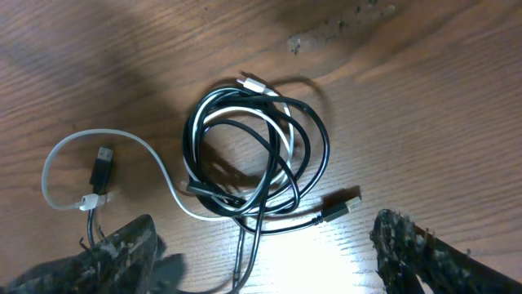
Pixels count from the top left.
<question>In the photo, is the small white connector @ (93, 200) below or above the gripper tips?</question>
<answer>The small white connector @ (93, 200) appears above the gripper tips in the photo.</answer>
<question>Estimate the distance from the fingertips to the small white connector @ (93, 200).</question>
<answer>The small white connector @ (93, 200) lies roughly 0.234 m from the fingertips.</answer>
